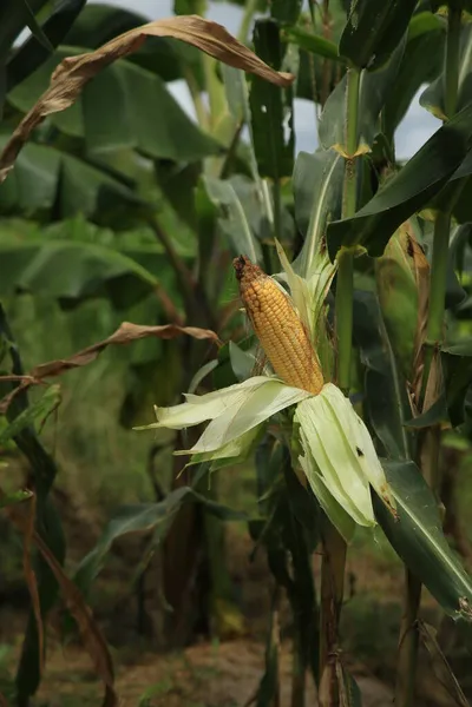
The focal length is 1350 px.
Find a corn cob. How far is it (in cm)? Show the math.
Pixel: (279, 328)
Edges: (240, 256), (315, 394)
Apparent size = √((315 − 240)² + (394 − 256)²) = 157 px
Physical size ≈ 16.9 cm
Distance = focal length × physical size / apparent size = 1350 × 16.9 / 157 = 145.3 cm
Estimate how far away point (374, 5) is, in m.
1.490
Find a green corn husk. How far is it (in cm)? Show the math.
Pixel: (404, 296)
Edges: (401, 225), (407, 380)
Apparent size = √((407 − 401)² + (380 − 225)²) = 155 px
Physical size ≈ 19.4 cm
Distance = focal length × physical size / apparent size = 1350 × 19.4 / 155 = 169.0 cm
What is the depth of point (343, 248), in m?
1.557
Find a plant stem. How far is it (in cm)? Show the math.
Pixel: (343, 380)
Edges: (325, 705), (353, 68)
Apparent size = √((353 − 325)² + (705 − 68)²) = 638 px
Physical size ≈ 77.5 cm
Distance = focal length × physical size / apparent size = 1350 × 77.5 / 638 = 164.0 cm
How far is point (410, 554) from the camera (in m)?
1.528
